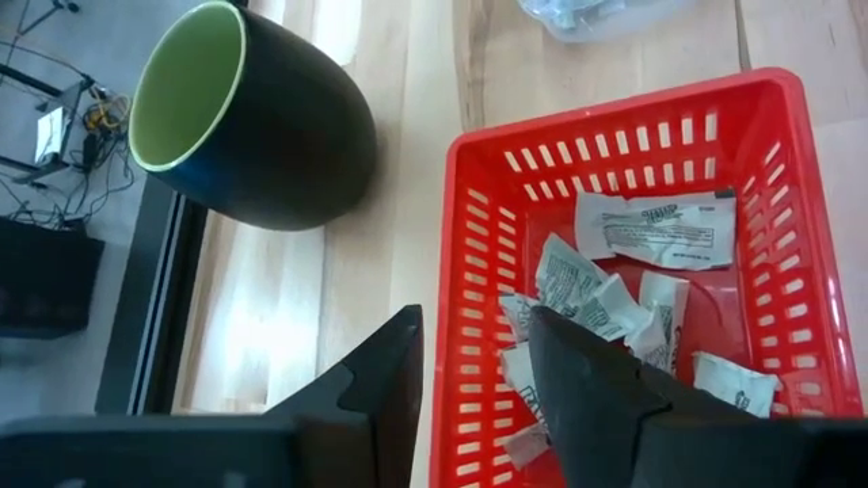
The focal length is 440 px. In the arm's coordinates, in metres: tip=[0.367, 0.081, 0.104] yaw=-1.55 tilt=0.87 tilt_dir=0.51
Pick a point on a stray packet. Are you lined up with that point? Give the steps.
Stray packet: pixel (742, 387)
Going straight down, the gripper lands at: (571, 368)
Error right in the picture ≈ 0.059 m
Error up in the picture ≈ -0.012 m
Picture right, in the arm's axes = (cos(yaw), sin(yaw)) = (cos(-1.55), sin(-1.55)) = (0.021, -1.000)
Picture up, in the arm's axes = (-sin(yaw), cos(yaw)) = (1.000, 0.021)
Move = error right × picture right + error up × picture up = 0.059 × (0.021, -1.000) + (-0.012) × (1.000, 0.021) = (-0.011, -0.059) m
Goal = tip + move = (0.367, 0.081) + (-0.011, -0.059) = (0.356, 0.022) m
Distance to move = √((-0.011)² + (-0.059)²) = 0.060 m
Lined up (within 0.02 m)? 0.060 ≥ 0.02, so no
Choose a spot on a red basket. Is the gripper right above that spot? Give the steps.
Red basket: pixel (707, 136)
Going straight down, the gripper lands at: (571, 368)
Error right in the picture ≈ 0.064 m
Error up in the picture ≈ 0.069 m
Picture right, in the arm's axes = (cos(yaw), sin(yaw)) = (cos(-1.55), sin(-1.55)) = (0.021, -1.000)
Picture up, in the arm's axes = (-sin(yaw), cos(yaw)) = (1.000, 0.021)
Move = error right × picture right + error up × picture up = 0.064 × (0.021, -1.000) + 0.069 × (1.000, 0.021) = (0.070, -0.063) m
Goal = tip + move = (0.367, 0.081) + (0.070, -0.063) = (0.437, 0.018) m
Distance to move = √(0.070² + (-0.063)²) = 0.094 m
Lined up (within 0.02 m)? 0.094 ≥ 0.02, so no
